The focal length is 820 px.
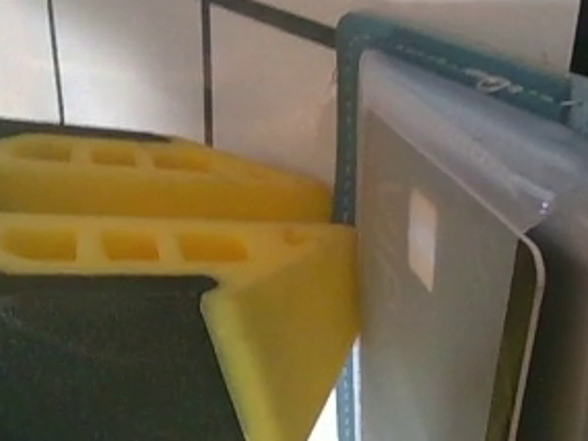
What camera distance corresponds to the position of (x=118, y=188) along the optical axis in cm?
14.2

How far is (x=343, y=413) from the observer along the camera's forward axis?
167 millimetres

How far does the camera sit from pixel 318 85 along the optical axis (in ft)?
0.497

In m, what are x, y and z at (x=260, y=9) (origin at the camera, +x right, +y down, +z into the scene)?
(-0.006, -0.042, 0.161)

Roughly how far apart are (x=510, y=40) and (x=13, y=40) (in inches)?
9.21

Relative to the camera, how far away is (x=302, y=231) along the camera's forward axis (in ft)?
0.426

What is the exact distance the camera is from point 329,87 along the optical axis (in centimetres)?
14.8

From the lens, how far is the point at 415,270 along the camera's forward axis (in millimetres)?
110

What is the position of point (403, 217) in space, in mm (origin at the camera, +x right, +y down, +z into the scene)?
(15, 0, 112)

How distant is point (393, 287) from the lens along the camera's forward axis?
0.119 m

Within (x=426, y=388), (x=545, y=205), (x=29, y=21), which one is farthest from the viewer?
(x=29, y=21)

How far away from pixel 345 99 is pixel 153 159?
38 millimetres

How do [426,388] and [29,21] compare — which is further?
[29,21]

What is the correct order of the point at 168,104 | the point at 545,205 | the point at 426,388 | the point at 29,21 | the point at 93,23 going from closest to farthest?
the point at 545,205 → the point at 426,388 → the point at 168,104 → the point at 93,23 → the point at 29,21

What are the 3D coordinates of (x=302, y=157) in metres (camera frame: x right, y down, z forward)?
(0.002, -0.012, 0.162)

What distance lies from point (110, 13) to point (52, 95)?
0.065 metres

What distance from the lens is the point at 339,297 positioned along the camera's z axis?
13.1cm

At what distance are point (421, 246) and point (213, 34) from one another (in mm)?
91

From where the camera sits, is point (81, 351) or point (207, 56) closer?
point (81, 351)

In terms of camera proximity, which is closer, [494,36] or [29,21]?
[494,36]

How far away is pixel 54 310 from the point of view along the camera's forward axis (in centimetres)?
10.1
